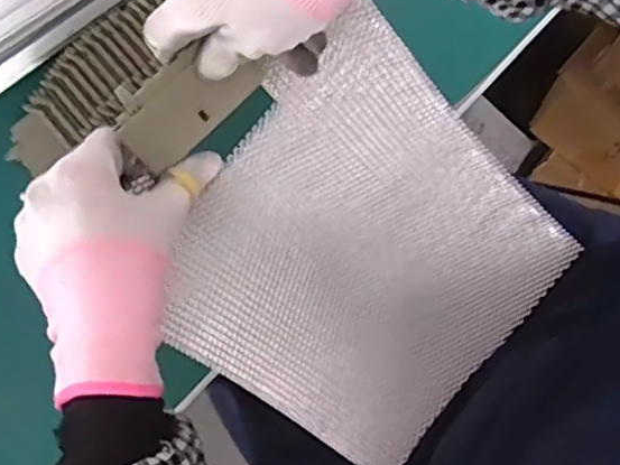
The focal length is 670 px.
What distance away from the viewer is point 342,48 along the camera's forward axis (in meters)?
0.417

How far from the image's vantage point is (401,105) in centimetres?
46.3

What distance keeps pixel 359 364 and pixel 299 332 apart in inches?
2.42

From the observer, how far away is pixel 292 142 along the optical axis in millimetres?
431

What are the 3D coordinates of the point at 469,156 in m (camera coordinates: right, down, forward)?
(0.123, -0.060, 0.512)

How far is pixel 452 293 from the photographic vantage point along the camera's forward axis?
542 mm

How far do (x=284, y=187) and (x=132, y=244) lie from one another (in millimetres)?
137

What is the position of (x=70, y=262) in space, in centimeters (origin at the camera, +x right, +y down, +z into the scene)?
(-11.3, 1.4, 31.7)

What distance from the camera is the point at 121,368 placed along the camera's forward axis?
0.315 m

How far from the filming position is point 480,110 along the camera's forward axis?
3.571ft

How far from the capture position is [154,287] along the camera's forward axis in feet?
1.095

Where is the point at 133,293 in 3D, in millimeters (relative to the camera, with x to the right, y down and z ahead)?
(-86, 29, 328)

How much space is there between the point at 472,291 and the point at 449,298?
0.021m

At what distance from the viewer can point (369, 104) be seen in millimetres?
448

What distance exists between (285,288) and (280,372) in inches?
2.61

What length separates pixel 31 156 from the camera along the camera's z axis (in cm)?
51.2

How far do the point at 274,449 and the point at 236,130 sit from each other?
1.042ft

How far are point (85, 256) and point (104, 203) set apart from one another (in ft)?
0.094
